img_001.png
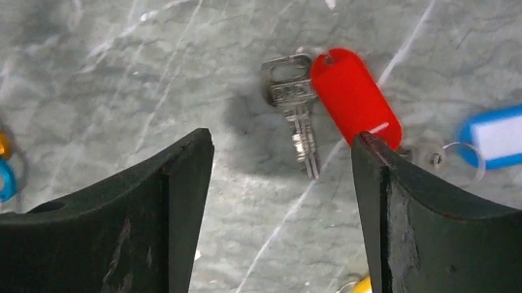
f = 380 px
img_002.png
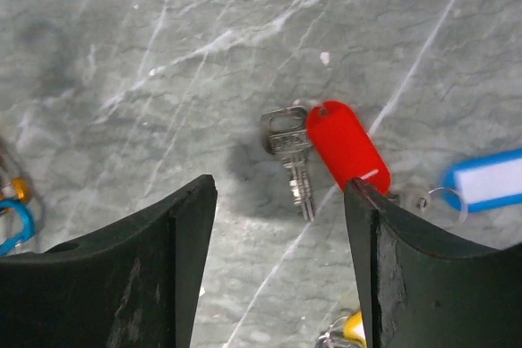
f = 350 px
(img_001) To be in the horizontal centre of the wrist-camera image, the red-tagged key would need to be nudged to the left.
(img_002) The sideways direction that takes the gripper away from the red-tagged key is left.
